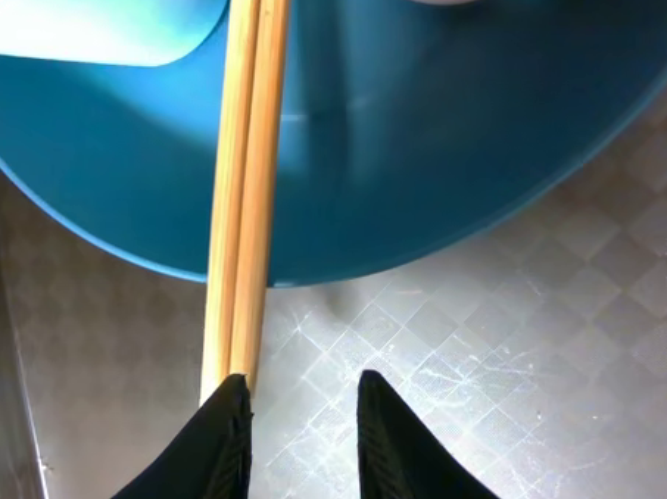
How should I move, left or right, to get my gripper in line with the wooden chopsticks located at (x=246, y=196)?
left
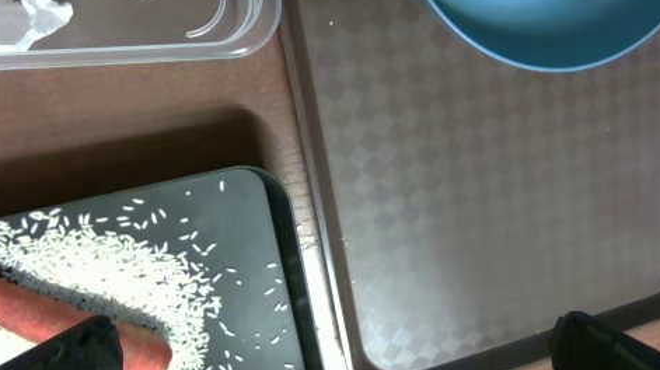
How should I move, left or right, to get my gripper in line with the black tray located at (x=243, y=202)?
left
